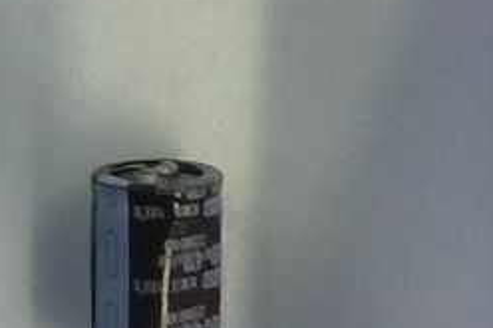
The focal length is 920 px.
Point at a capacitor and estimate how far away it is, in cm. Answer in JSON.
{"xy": [154, 207], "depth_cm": 19.8}
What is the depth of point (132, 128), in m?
0.224
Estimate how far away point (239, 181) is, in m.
0.226
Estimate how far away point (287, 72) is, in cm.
22.4
